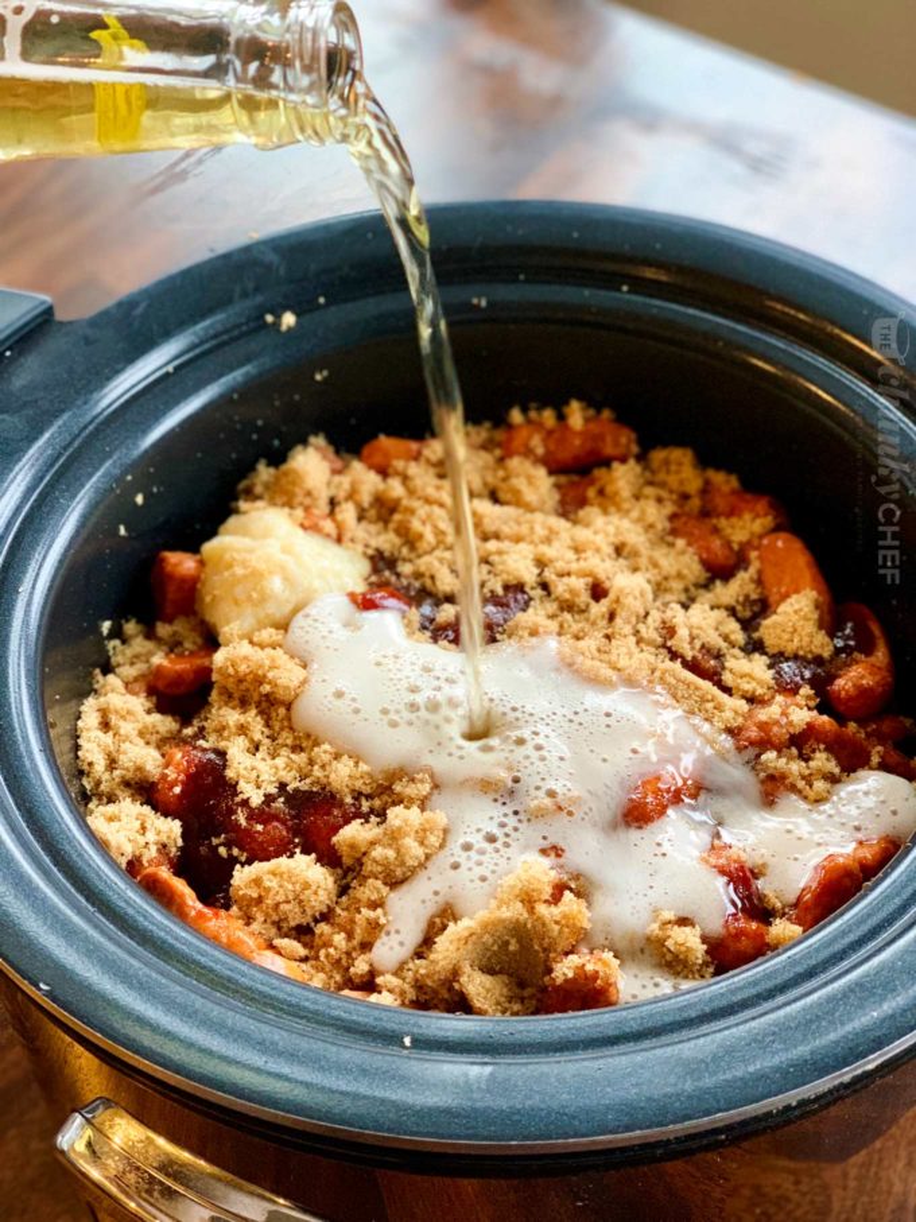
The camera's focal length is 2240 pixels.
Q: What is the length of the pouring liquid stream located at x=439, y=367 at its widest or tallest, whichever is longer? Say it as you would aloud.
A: Fourteen centimetres
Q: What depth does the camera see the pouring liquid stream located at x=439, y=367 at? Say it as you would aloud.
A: Fifty-one centimetres
